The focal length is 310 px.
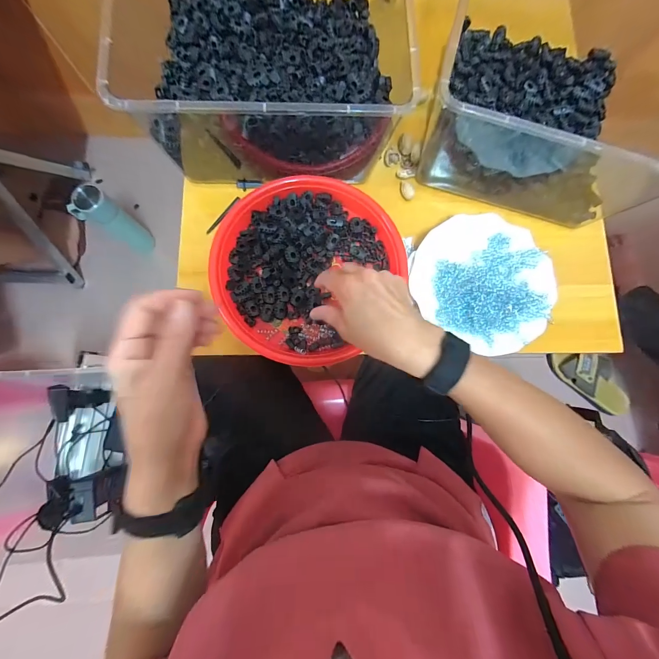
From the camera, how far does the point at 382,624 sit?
190 mm

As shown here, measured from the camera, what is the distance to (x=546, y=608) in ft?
0.652

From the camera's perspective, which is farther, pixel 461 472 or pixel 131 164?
pixel 131 164

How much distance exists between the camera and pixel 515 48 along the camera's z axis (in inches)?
17.99

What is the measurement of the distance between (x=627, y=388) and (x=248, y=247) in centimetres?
130.2

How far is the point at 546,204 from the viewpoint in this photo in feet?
1.392

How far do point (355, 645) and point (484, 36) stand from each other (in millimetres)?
712

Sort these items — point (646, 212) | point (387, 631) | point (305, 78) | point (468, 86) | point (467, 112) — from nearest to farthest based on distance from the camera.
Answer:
point (387, 631), point (467, 112), point (305, 78), point (468, 86), point (646, 212)

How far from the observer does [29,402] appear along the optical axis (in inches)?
30.23

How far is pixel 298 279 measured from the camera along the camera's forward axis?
15.78 inches

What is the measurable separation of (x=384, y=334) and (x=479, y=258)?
23.7 centimetres

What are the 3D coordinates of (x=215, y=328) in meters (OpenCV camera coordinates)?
(-0.093, -0.001, 0.255)

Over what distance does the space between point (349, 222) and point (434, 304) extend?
0.156 meters

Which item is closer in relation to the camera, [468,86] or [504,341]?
[504,341]

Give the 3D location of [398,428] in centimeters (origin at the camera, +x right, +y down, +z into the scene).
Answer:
(9.8, 13.9, 43.8)

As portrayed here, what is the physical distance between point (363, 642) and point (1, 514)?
0.670m

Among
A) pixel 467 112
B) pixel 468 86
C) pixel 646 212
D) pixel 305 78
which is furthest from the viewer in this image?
pixel 646 212

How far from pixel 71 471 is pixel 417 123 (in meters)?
0.896

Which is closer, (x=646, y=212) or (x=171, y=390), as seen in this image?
(x=171, y=390)

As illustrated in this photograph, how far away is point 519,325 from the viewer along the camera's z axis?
399 mm

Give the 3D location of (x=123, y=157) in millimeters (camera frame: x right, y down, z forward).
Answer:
(-627, -523, 946)

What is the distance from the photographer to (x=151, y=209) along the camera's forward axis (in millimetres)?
1009

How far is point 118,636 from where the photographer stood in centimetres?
24.7
